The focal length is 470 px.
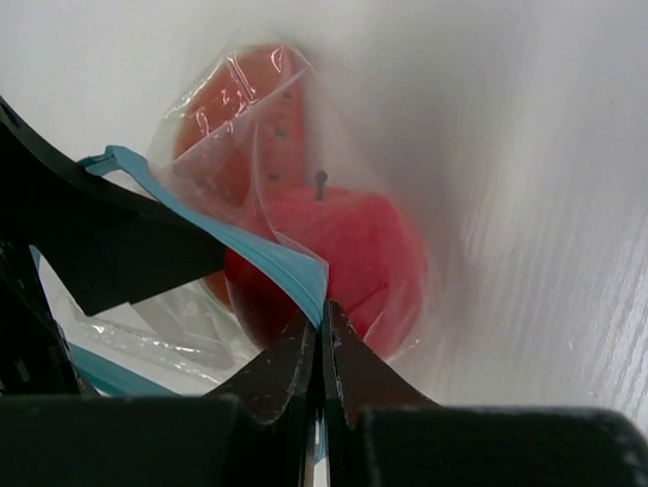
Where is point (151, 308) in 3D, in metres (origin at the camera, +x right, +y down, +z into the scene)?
(-0.108, 0.040, 0.292)

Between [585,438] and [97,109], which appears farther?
[97,109]

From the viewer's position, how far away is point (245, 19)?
0.253 metres

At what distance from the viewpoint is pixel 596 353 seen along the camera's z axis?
0.186m

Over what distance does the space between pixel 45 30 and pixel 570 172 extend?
1.143 ft

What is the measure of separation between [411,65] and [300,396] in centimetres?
18.2

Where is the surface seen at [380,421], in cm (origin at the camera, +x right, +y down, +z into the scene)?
(0.4, 1.3, 3.3)

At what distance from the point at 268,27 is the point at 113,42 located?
11.8 cm

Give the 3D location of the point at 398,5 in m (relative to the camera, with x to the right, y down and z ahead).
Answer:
(0.035, -0.111, 0.216)

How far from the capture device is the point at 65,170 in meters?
0.145

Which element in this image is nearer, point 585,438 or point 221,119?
point 585,438

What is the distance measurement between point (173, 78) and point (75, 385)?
0.651 ft

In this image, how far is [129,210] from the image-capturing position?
0.527ft

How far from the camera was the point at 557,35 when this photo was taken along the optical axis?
0.188 meters

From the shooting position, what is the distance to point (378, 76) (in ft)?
0.728

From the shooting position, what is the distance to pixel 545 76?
0.190m

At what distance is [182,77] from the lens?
274 millimetres

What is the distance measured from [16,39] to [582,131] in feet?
1.244

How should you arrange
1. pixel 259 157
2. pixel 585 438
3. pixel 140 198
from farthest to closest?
1. pixel 259 157
2. pixel 140 198
3. pixel 585 438

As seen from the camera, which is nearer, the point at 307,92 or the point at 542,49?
the point at 542,49

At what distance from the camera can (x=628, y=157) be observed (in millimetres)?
179

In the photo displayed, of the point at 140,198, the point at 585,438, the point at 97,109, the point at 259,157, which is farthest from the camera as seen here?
the point at 97,109

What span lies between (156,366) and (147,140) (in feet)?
0.474
